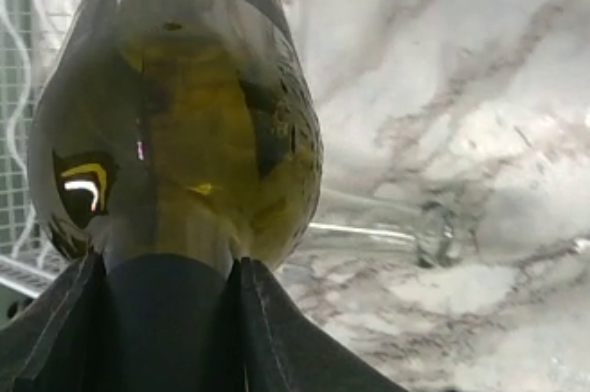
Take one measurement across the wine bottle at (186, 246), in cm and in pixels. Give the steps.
Real size ≈ 5.7 cm
Edges: (56, 246), (294, 246)
Size in the image = 294 - 56 = 238 px
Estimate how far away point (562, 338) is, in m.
0.334
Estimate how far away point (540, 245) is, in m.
0.337
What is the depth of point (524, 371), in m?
0.351
